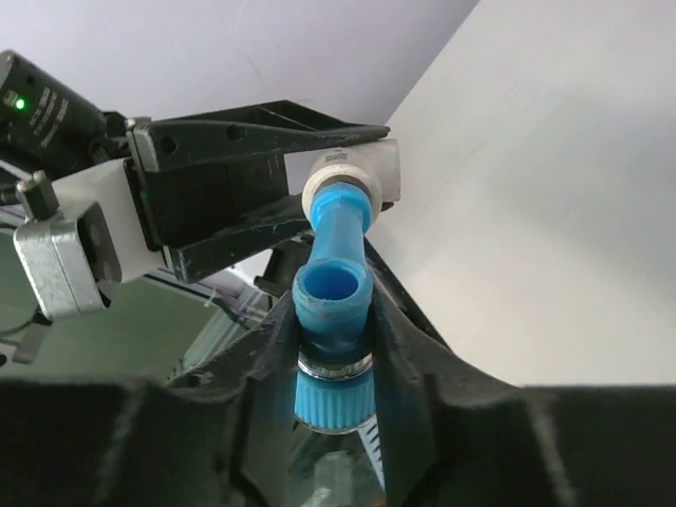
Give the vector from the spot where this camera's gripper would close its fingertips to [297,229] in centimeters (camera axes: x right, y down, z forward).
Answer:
(-2.3, -3.0, 8.6)

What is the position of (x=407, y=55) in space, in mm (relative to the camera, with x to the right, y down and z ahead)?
(117, -352, 730)

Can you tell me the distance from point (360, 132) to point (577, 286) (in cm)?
26.7

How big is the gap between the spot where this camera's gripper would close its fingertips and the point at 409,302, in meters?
0.38

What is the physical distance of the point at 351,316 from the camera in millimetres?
118

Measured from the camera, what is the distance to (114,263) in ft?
0.66

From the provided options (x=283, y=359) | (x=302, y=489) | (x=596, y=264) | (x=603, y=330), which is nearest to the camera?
(x=283, y=359)

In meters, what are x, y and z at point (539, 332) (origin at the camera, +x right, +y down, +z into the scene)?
(0.182, 0.073, 0.377)

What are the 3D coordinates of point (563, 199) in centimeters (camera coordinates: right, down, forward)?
(22.3, -5.4, 41.2)

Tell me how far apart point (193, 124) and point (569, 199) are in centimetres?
36.3

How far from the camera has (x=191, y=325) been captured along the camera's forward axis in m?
0.89

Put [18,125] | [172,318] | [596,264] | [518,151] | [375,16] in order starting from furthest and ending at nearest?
1. [172,318]
2. [375,16]
3. [518,151]
4. [596,264]
5. [18,125]

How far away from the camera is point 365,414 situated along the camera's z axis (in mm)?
135

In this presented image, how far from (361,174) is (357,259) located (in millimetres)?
70

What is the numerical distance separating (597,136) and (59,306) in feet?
1.53

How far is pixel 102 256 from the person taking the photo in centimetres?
18.7

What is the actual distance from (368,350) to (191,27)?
0.64 metres

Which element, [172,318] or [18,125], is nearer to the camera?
[18,125]

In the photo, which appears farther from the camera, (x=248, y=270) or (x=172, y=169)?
(x=248, y=270)

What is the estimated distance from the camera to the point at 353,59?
0.70 m

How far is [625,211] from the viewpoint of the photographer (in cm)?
36.2

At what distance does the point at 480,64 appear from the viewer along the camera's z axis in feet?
1.93

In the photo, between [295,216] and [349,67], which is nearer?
[295,216]

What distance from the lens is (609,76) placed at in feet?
1.40

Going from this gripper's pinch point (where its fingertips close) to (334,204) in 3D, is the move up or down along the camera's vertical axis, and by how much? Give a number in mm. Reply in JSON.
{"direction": "up", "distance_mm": 37}

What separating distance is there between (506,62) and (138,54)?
52.3 cm

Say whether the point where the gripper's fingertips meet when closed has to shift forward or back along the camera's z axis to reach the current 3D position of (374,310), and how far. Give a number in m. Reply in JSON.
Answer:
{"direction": "back", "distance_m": 0.026}
